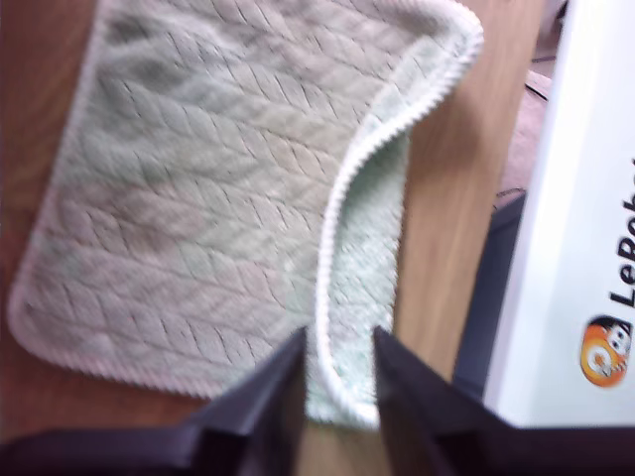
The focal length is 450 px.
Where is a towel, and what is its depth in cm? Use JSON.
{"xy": [221, 208], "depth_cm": 27.9}
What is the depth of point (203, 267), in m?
0.27
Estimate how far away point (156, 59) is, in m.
0.29
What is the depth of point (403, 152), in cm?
29.4
